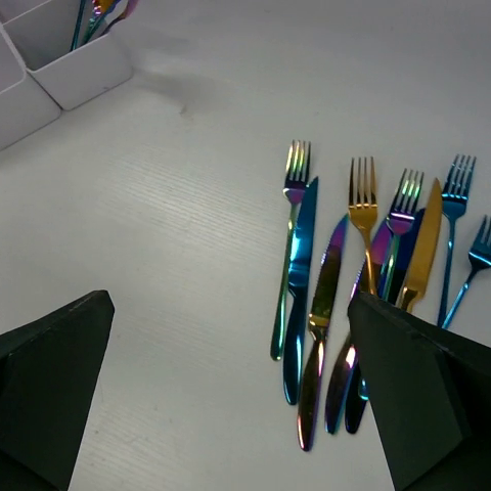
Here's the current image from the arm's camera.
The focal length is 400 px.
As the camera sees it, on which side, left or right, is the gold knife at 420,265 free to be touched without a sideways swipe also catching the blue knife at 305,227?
right
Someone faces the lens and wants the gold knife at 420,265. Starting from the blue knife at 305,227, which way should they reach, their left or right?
left
